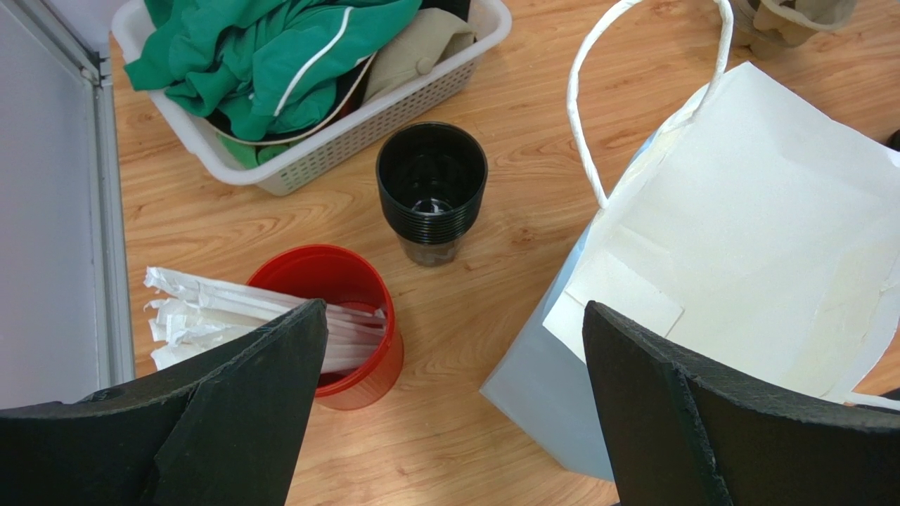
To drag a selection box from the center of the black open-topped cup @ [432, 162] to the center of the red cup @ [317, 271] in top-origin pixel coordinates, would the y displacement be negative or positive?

Positive

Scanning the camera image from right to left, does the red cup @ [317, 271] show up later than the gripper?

Yes

